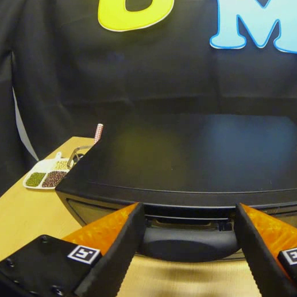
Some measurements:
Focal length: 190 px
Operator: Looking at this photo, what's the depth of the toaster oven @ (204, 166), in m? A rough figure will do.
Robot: 0.17m
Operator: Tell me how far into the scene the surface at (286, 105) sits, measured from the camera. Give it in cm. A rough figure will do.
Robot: 45cm
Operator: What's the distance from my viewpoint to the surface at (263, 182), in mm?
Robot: 136mm
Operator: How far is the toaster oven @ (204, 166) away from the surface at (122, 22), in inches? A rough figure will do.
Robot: 22in
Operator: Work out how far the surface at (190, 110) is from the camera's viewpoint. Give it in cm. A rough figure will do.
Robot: 55cm
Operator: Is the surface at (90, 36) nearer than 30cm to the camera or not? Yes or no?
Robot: No
